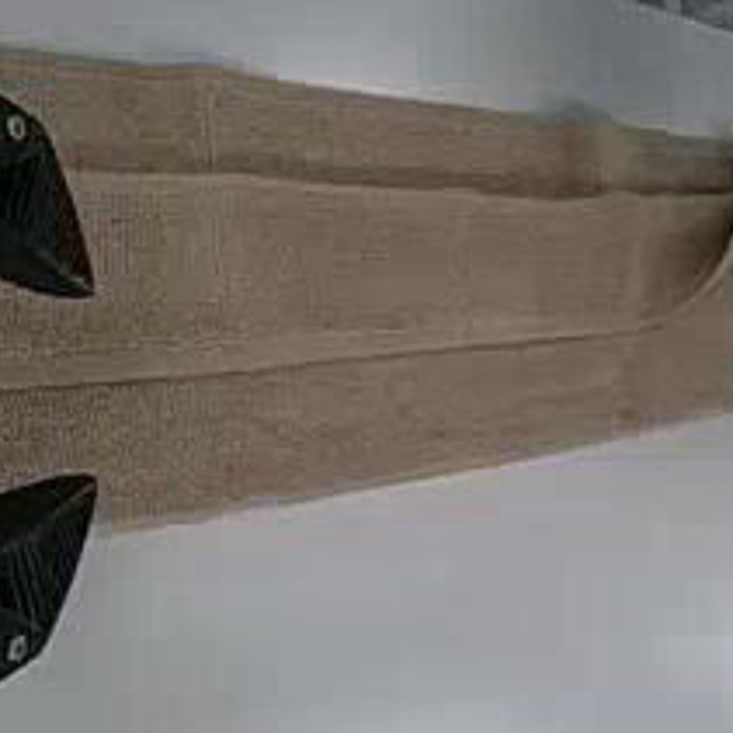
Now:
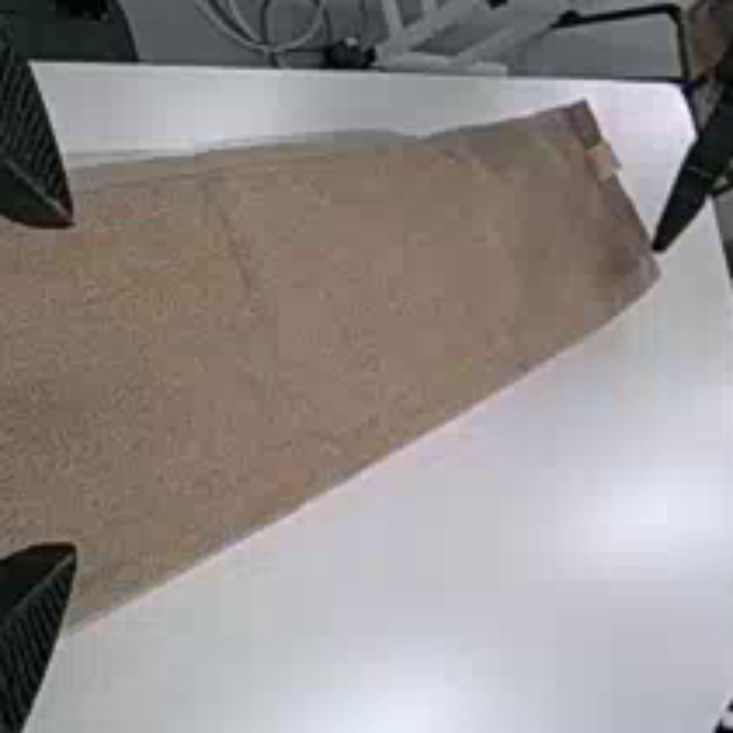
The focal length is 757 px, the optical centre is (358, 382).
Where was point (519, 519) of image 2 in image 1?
[566, 620]
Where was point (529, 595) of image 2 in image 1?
out of view
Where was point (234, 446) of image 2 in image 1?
[96, 387]
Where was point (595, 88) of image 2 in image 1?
out of view
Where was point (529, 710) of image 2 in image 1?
out of view
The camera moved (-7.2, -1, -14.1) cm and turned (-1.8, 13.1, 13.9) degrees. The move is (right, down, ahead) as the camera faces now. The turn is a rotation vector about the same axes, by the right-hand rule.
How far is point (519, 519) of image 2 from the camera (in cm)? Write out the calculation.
Match in image 1: (566, 620)
Lens distortion: small
Corrected for the turn = (566, 620) rotated by (1.8, -13.1, -13.9) degrees = (434, 551)
Parallax in x = 434 - 519 = -85 px
Pixels from centre = 434 - 358 = 76 px
Depth = (focal length * move right - pixels from centre * move ahead) / parallax = (757 * (-7.2) - 76 * (-14.1)) / (-85) = (-5450.4 - (-1071.6)) / (-85) = -4378.8 / (-85) = 51.5 cm
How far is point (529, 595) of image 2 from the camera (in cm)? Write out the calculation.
Match in image 1: out of view, so can't triangulate
Depth: about 51.1 cm
